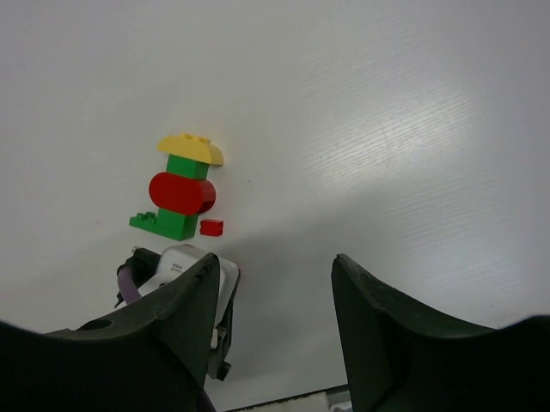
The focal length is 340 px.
Q1. Give an estimate of the distance between the spot at pixel (276, 373) and the spot at pixel (293, 145). Answer in millimeters. Answer in a sentence.
A1. Taking depth into account, the spot at pixel (276, 373) and the spot at pixel (293, 145) are 245 mm apart.

Q2. In this picture, how far from the camera is the spot at pixel (193, 57)? Answer in millimeters. Answer in a sentence.
A2. Measured from the camera, the spot at pixel (193, 57) is 353 mm away.

Q3. How far is the spot at pixel (307, 106) located from the spot at pixel (155, 374)? Answer in millimeters. Answer in a sentence.
A3. From the spot at pixel (307, 106) to the spot at pixel (155, 374) it is 300 mm.

